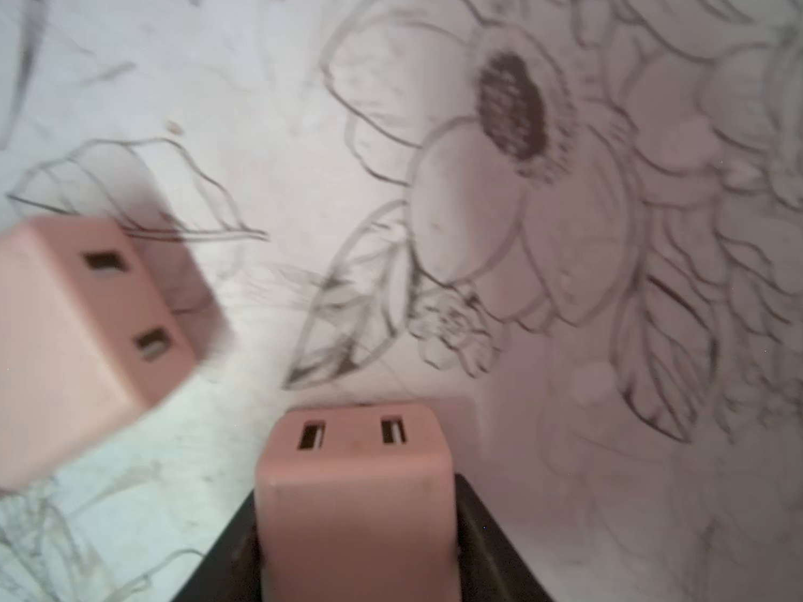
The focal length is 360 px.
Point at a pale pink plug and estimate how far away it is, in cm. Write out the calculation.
Location: (355, 503)
Edge pixels: (257, 521), (455, 510)
Size in the image = sqrt((455 - 257)**2 + (521 - 510)**2) = 198 px
Real size ~ 3.9 cm
Depth = focal length * real size / size in the image = 360 * 3.9 / 198 = 7.1 cm
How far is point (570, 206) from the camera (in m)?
0.087
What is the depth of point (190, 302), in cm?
8.9
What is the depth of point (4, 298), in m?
0.062
